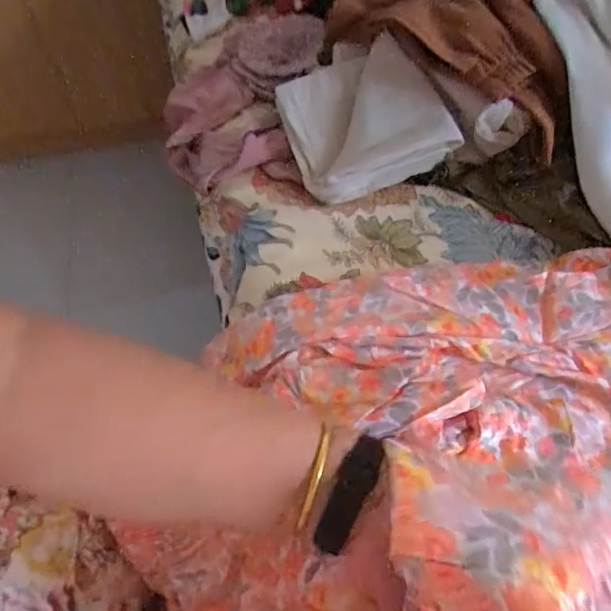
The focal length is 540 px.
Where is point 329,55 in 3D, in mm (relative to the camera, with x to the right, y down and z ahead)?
(27, -285, 601)

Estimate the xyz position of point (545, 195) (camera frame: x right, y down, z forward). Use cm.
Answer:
(23.5, -10.7, 51.6)

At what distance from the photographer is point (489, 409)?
0.391 metres

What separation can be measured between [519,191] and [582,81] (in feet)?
0.370

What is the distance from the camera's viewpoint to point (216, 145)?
2.013 ft

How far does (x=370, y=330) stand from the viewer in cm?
43.3

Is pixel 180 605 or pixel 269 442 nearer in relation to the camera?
pixel 269 442

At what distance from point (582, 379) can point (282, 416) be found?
257mm

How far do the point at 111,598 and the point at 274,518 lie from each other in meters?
0.212

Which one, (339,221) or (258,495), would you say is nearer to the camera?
(258,495)

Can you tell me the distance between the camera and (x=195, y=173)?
62.9 cm

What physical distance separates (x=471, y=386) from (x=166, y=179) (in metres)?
0.434

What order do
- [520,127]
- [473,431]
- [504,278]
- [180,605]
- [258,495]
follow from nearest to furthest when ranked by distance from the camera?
[258,495]
[473,431]
[180,605]
[504,278]
[520,127]

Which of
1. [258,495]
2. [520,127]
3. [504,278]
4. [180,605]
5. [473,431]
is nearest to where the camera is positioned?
[258,495]

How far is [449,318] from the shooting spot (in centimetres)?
44.2

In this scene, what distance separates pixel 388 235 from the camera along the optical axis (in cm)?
52.2

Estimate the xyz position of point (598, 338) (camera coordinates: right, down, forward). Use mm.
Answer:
(247, 28, 449)

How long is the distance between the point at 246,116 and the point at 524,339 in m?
0.403

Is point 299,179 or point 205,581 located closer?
point 205,581

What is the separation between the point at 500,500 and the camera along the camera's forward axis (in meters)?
0.268

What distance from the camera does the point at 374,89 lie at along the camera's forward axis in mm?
538

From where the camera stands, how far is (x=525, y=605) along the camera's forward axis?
22.2 cm

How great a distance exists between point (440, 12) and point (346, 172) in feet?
0.785
